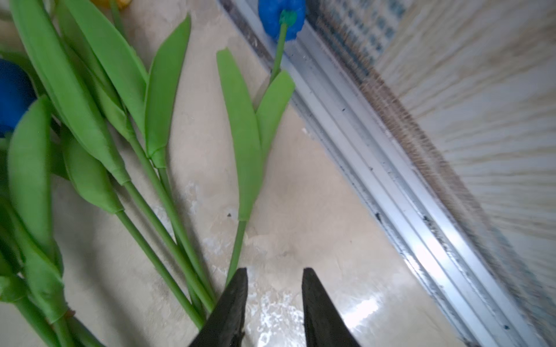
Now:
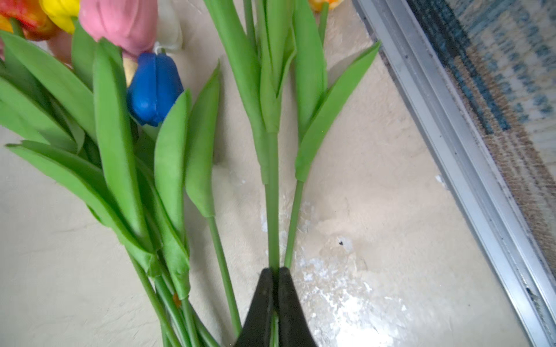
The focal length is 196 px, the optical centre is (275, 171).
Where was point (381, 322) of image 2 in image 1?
[278, 281]
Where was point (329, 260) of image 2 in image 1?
[221, 234]
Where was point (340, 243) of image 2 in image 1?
[228, 215]
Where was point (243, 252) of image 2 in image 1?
[135, 250]
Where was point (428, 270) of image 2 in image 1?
[311, 219]
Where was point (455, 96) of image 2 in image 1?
[328, 55]
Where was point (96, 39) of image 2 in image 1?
out of view
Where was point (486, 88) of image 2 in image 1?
[342, 40]
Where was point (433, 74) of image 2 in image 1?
[307, 38]
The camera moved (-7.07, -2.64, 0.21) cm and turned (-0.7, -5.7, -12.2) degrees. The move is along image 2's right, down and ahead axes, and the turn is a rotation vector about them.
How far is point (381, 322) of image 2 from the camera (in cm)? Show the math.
Match in image 1: (278, 281)
Lens distortion: small, but non-square pixels can throw off triangulation
Depth ~ 13.2 cm
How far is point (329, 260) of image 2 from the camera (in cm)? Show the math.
Match in image 1: (221, 234)
Lens distortion: small, but non-square pixels can throw off triangulation
Depth ~ 13.9 cm
